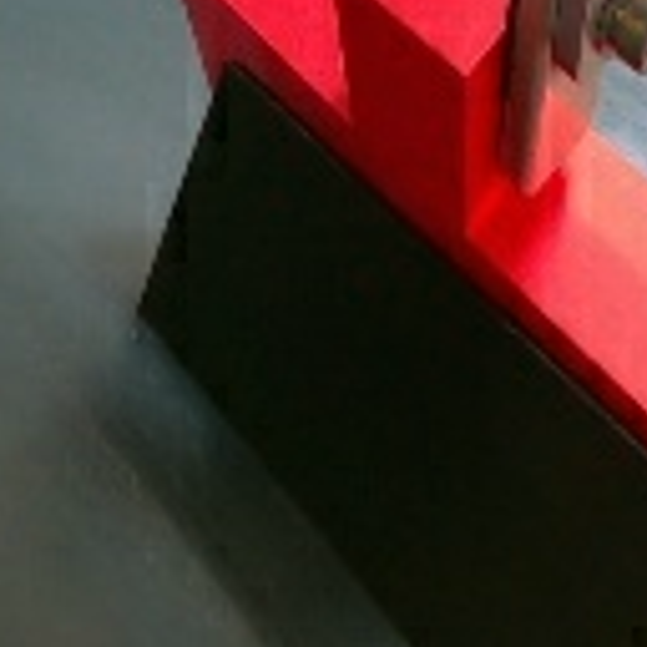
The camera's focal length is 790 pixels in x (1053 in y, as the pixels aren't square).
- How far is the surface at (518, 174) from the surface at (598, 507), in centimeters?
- 4.4 centimeters
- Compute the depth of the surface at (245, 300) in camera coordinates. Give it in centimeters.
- 16.9 centimeters
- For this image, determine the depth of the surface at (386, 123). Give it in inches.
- 5.6 inches
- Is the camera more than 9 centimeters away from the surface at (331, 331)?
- Yes
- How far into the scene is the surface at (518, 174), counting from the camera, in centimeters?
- 13.0 centimeters
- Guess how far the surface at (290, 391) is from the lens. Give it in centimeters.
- 16.3 centimeters
